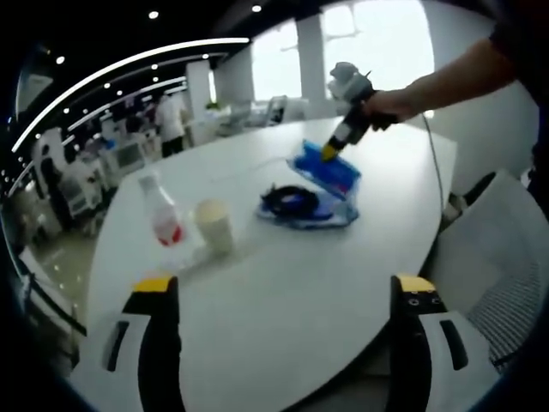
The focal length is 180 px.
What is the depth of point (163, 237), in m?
0.225
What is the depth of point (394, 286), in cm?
8.9
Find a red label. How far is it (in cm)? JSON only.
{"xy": [175, 233], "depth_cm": 23.4}
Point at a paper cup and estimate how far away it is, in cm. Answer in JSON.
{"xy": [214, 228], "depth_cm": 26.2}
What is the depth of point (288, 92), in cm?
323.2
